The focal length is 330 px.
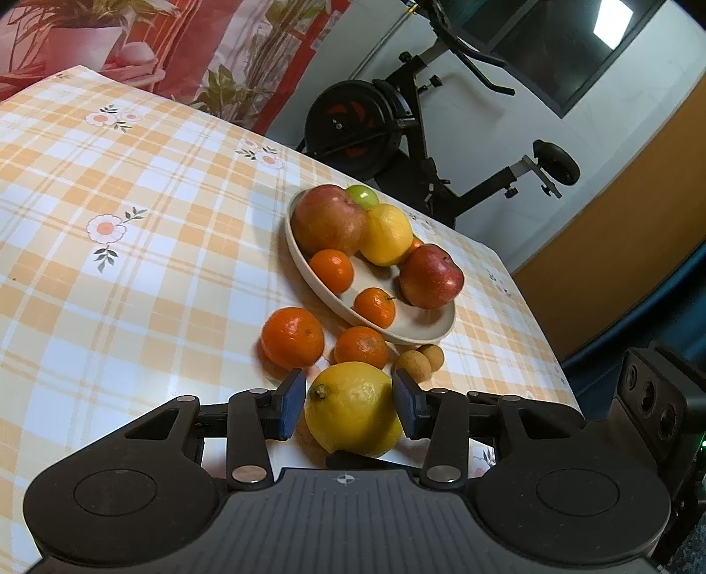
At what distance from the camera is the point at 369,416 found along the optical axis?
14.4 cm

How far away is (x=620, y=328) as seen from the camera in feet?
2.28

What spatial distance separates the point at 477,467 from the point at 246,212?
1.001 feet

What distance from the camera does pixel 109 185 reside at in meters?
0.20

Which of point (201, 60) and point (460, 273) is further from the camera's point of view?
point (201, 60)

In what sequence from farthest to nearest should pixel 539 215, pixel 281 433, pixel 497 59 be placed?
pixel 539 215 → pixel 497 59 → pixel 281 433

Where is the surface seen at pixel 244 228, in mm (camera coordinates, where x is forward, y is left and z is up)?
(267, 86, 59)

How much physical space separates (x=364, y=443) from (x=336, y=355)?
3.40 inches

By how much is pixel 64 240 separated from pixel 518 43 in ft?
6.00

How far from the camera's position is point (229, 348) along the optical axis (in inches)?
7.60

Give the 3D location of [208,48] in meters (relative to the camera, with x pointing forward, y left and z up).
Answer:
(0.504, 0.291, 0.530)

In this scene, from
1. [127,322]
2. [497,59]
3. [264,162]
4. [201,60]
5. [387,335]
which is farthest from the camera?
[497,59]

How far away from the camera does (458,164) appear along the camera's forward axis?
136.3 cm

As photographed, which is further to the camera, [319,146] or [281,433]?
[319,146]

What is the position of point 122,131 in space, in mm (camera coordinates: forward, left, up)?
(249, 229, 172)

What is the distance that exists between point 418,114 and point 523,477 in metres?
1.35

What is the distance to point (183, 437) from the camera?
70 mm

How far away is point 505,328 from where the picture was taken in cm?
44.5

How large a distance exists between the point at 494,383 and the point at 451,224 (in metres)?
1.01

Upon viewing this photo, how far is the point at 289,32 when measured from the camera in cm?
63.4

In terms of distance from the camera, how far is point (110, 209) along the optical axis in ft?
0.64

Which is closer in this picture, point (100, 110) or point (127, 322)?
point (127, 322)

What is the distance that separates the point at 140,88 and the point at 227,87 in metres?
0.26
